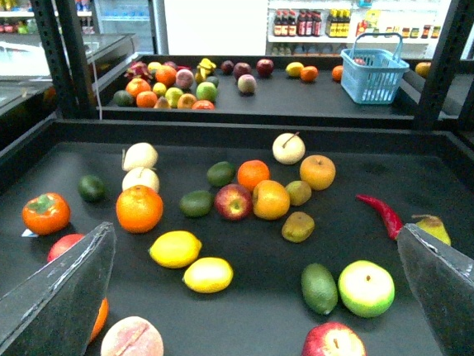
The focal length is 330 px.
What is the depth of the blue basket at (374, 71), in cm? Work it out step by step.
Physical span ≈ 30.5 cm
Edges: (343, 68), (409, 68)
Span in the image = 409 - 343 = 66 px
Depth = focal length × physical span / span in the image = 330 × 30.5 / 66 = 152.5 cm
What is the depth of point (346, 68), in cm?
163.2
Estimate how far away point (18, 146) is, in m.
0.902
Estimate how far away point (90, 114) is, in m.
1.080
